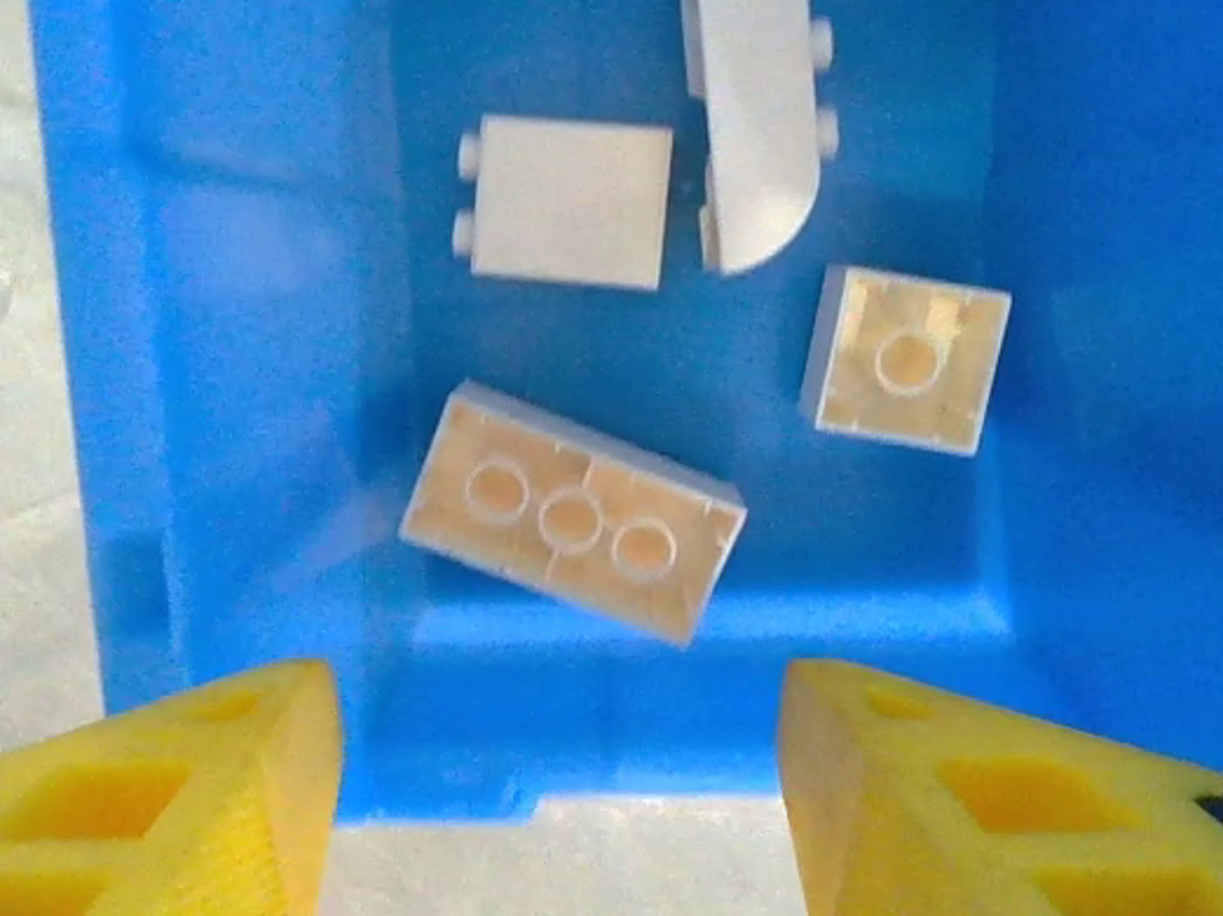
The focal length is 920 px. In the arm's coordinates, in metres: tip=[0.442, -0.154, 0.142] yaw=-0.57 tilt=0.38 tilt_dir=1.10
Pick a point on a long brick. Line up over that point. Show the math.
Long brick: pixel (570, 539)
Going straight down, the gripper lands at: (570, 499)
Gap right in the image ≈ 0.000 m
Gap up in the image ≈ -0.009 m
Image right, in the arm's axes = (cos(yaw), sin(yaw)) = (cos(-0.57), sin(-0.57)) = (0.842, -0.540)
Image up, in the arm's axes = (-sin(yaw), cos(yaw)) = (0.540, 0.842)
Move = gap right × image right + gap up × image up = 0.000 × (0.842, -0.540) + (-0.009) × (0.540, 0.842) = (-0.005, -0.008) m
Goal = tip + move = (0.442, -0.154) + (-0.005, -0.008) = (0.437, -0.162) m
Length of the move = √((-0.005)² + (-0.008)²) = 0.009 m
Lined up before the move (within 0.02 m)? 0.009 < 0.02, so yes
